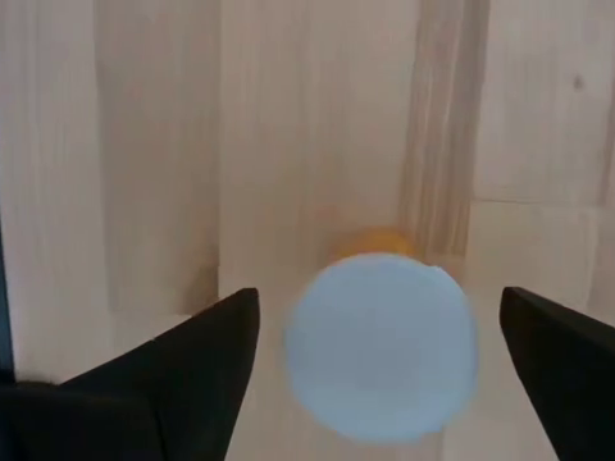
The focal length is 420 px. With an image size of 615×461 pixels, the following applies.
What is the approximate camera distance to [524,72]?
13.6 cm

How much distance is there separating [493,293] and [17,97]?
7.71 inches

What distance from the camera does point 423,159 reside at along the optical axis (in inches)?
5.76

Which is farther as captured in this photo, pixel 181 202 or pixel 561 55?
pixel 181 202

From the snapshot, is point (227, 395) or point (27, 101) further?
point (27, 101)

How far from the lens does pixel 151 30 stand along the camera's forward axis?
6.05 inches

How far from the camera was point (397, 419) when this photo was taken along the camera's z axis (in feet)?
0.304

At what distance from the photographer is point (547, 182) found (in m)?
0.141

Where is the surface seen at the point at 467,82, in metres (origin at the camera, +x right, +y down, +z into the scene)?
(0.055, -0.051, 0.140)

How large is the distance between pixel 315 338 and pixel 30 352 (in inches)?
6.06

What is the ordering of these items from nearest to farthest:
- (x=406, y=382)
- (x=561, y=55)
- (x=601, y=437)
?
(x=601, y=437), (x=406, y=382), (x=561, y=55)

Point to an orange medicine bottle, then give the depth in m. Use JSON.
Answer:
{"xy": [378, 345], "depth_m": 0.091}

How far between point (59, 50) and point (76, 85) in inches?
0.53

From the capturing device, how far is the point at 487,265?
5.87 inches

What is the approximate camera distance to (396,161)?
14.8 cm

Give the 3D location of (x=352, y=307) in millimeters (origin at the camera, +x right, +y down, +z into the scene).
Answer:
(10, 17, 91)

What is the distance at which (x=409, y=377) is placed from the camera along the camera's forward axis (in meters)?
0.091

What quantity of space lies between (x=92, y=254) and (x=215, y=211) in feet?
0.180
